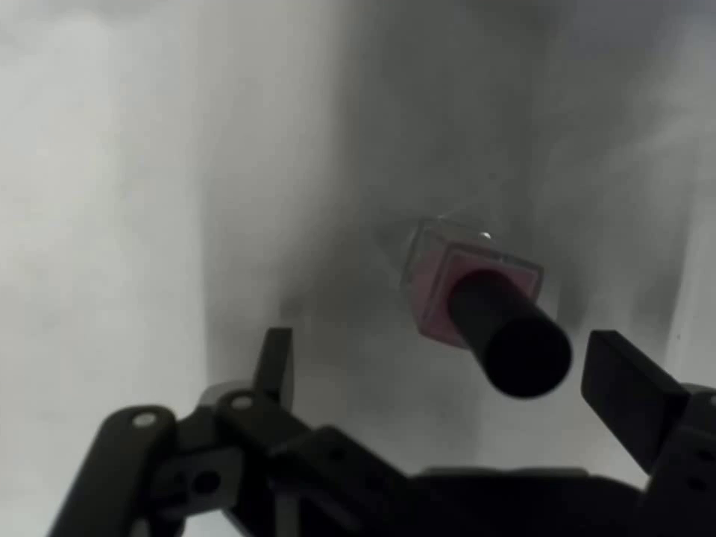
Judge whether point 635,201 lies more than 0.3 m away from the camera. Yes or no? no
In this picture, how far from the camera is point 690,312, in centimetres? Looks like 18.7 cm.
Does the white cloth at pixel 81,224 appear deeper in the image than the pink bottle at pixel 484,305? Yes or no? yes
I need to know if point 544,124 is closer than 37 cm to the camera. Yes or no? yes
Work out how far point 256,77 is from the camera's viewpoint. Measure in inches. It's roughly 6.6 in from the lens.
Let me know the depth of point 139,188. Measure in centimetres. I'd estimate 17.5 cm.
